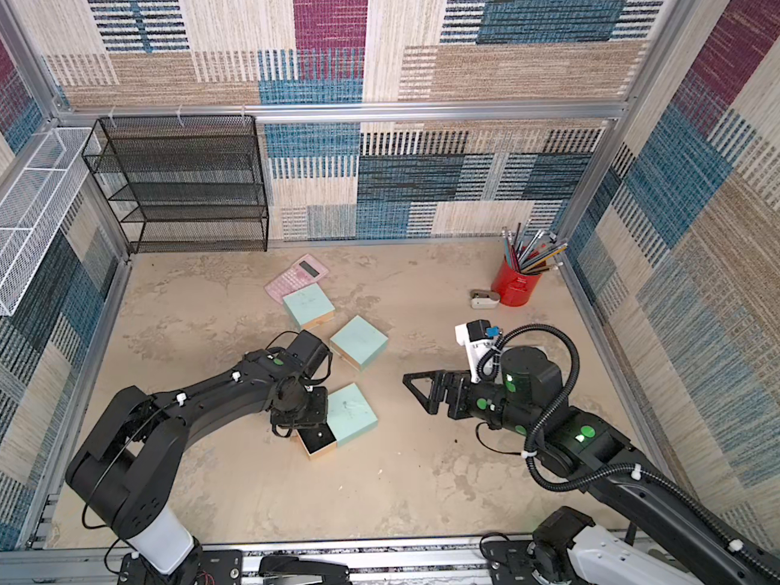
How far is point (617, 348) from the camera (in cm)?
105.2
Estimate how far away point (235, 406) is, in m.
0.57
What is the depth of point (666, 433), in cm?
90.5
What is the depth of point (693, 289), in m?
0.82
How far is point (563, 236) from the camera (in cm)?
124.2
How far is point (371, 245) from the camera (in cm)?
125.9
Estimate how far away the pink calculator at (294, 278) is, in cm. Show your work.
Actual span ≈ 15.5 cm
Edges: (269, 295), (319, 262)
Span in pixels = √((319 - 269)² + (295 - 262)²) = 60 px
Focal length ≈ 460 px
Distance from the camera = focal length · actual span / span in pixels = 460 · 15.5 / 60 = 118.8 cm
